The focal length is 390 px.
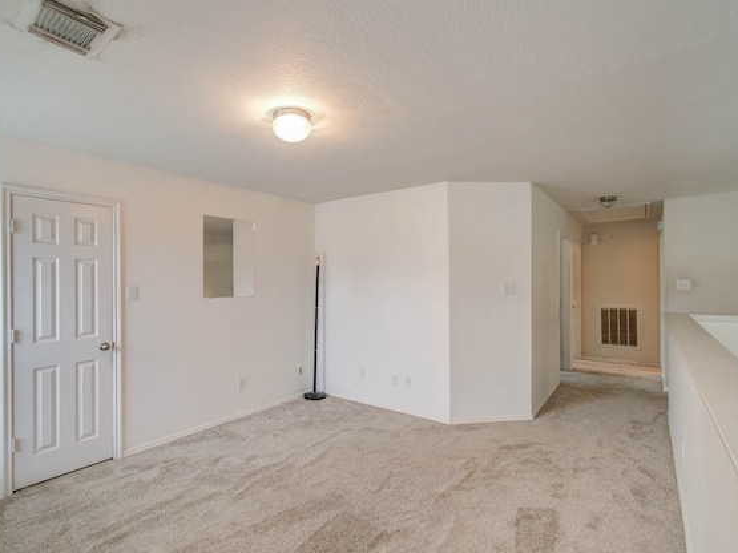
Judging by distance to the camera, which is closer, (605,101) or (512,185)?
(605,101)

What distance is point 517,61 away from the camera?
1.71m

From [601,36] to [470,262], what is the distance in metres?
2.52

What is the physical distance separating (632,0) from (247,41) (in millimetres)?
1375

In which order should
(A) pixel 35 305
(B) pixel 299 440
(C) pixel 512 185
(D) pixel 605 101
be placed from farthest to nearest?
(C) pixel 512 185 > (B) pixel 299 440 > (A) pixel 35 305 > (D) pixel 605 101

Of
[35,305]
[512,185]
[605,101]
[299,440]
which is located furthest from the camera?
[512,185]

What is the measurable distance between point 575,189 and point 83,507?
4.95 metres

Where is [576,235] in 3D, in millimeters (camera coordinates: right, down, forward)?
(3380, -665, 6592)

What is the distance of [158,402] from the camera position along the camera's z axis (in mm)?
3242

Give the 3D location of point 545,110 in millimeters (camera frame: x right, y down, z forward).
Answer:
(977, -921, 2227)

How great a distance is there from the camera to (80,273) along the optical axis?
9.17 ft

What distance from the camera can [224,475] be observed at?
2.74 meters

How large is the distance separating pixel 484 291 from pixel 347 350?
5.58 ft

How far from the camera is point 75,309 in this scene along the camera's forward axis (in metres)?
2.77

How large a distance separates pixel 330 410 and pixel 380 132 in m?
2.92

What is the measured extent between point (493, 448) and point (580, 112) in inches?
101

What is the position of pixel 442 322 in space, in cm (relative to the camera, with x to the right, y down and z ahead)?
(72, 46, 394)

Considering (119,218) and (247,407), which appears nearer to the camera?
(119,218)

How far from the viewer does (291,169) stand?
330 cm

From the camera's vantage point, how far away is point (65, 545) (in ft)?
6.52

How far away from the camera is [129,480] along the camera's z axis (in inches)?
104

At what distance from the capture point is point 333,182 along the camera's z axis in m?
3.80

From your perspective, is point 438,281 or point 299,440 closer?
point 299,440
